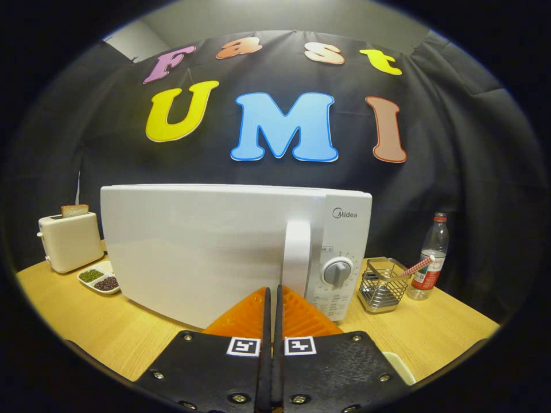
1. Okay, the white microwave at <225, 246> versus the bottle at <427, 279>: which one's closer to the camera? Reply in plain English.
Looking at the white microwave at <225, 246> and the bottle at <427, 279>, what sits nearer the lens is the white microwave.
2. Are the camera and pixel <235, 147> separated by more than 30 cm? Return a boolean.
true
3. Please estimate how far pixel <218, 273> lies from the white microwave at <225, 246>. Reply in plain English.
The actual distance between pixel <218, 273> and the white microwave at <225, 246> is close to 3.2 cm.
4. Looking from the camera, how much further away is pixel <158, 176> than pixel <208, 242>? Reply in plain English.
The distance from the camera to pixel <158, 176> exceeds that to pixel <208, 242> by 40.4 cm.
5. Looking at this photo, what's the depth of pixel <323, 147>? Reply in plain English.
The distance from the camera to pixel <323, 147> is 53.6 cm.
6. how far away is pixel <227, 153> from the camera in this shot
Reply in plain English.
Pixel <227, 153> lies at roughly 55.3 cm from the camera.
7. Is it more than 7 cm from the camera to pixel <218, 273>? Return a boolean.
true
